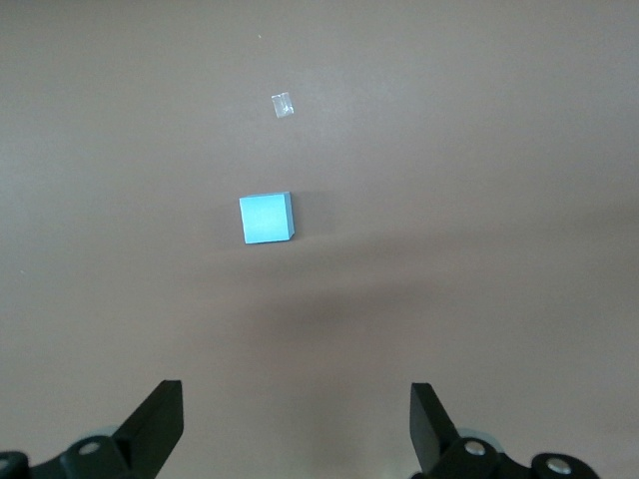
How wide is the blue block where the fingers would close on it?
6.7cm

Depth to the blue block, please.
51.5cm

